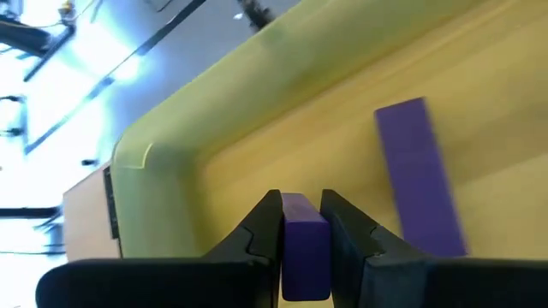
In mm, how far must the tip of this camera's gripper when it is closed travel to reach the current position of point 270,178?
76

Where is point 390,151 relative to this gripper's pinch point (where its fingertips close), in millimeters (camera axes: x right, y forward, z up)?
(46, 27, 22)

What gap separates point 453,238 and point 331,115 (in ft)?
0.30

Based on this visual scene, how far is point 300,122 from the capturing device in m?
0.18

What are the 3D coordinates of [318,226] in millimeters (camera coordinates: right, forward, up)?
(13, 82, -21)

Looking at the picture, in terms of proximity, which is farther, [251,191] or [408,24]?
[251,191]

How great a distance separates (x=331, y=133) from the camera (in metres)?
0.17

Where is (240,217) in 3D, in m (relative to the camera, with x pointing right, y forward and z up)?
(-0.024, 0.191, -0.042)

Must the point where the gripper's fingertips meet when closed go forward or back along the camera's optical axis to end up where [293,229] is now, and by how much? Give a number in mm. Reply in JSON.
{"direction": "back", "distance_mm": 30}

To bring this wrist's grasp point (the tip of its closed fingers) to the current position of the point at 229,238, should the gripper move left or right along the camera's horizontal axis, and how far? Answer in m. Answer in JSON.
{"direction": "left", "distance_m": 0.022}

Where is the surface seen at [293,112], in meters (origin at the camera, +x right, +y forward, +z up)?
(0.011, 0.183, 0.029)

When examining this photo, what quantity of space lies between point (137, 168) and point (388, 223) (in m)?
0.16

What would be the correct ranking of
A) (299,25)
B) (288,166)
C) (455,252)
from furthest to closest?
(288,166) > (299,25) > (455,252)

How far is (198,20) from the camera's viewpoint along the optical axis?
0.811 ft

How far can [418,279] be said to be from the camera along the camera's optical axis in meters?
0.04

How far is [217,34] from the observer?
0.23 metres

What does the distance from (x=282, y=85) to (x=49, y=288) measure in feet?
0.49

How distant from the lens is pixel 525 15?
13.1cm

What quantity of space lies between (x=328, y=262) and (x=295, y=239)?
0.01 m

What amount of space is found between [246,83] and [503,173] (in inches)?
5.42

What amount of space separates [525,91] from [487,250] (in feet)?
0.24

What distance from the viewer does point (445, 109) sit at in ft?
0.46

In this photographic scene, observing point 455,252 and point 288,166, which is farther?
point 288,166

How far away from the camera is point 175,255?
17.3cm

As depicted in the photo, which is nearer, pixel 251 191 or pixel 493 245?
pixel 493 245

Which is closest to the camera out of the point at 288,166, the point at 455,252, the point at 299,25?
the point at 455,252

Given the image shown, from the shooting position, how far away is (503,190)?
125mm
